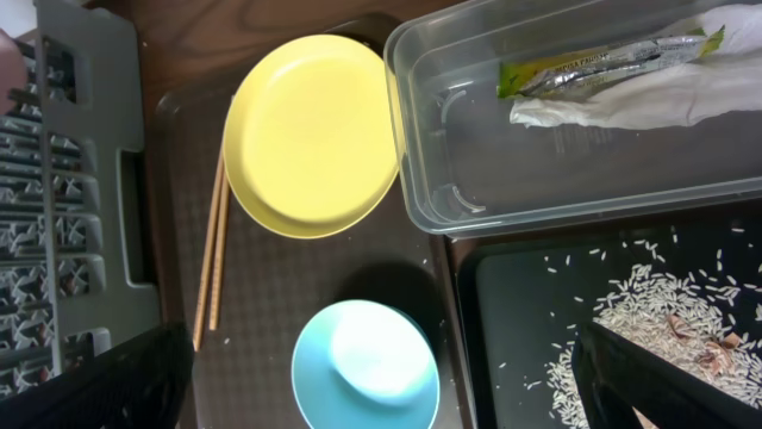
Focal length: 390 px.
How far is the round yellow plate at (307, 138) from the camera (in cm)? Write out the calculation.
Real size ~ 18.3 cm
Edges: (294, 40), (320, 236)
Apparent size = sqrt((320 - 294)**2 + (236 - 40)**2) = 198 px
Depth = focal length * real size / apparent size = 390 * 18.3 / 198 = 36.0 cm
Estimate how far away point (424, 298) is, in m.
0.324
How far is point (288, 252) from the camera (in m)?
0.371
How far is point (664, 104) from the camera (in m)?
0.259
